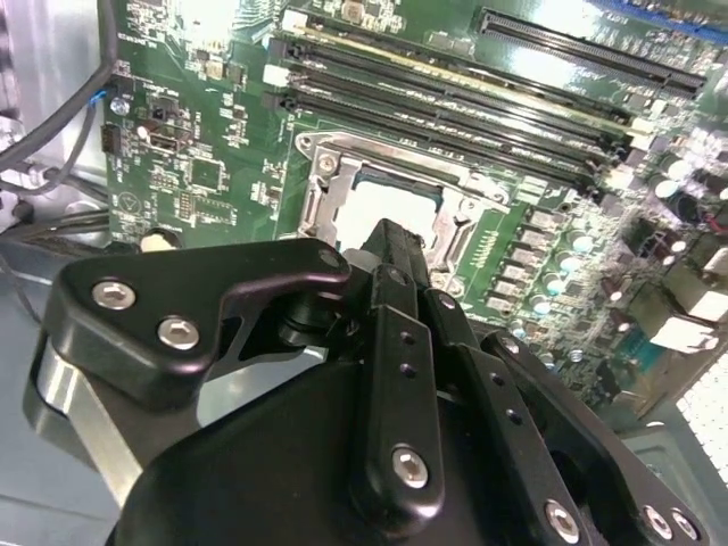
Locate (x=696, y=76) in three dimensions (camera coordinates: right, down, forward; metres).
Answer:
(0.129, -0.075, 0.172)

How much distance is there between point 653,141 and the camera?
193mm

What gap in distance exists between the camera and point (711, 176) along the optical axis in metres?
0.200

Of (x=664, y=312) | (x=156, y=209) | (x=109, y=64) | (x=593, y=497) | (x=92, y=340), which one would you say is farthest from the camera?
(x=156, y=209)

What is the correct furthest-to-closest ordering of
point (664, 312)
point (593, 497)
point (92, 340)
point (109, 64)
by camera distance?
point (664, 312)
point (109, 64)
point (593, 497)
point (92, 340)

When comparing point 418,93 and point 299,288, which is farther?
point 418,93

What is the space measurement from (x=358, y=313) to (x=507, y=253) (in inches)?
5.56

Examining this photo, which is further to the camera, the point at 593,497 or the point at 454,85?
the point at 454,85

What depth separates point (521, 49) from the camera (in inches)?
7.06

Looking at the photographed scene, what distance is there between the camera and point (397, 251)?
0.472 feet

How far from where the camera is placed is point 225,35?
18.8 centimetres

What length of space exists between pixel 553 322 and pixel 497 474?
19.8cm

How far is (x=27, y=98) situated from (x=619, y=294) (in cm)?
31.4

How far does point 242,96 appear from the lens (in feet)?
0.660

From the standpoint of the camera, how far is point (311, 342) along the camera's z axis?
4.29 inches

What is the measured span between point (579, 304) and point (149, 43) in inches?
9.69

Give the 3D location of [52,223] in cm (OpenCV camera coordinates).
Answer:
(-17.8, -2.7, 25.6)

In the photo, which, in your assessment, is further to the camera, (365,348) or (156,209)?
(156,209)

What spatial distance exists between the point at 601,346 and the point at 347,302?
0.673ft

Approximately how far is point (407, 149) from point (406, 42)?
44mm

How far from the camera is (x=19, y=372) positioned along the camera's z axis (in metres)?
0.213

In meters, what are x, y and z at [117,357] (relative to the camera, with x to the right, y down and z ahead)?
(-0.036, 0.013, 0.065)

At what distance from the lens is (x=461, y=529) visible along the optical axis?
0.065 m
